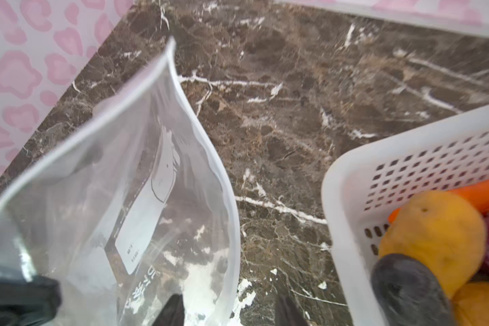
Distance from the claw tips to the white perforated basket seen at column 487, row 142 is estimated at 23.6 centimeters.
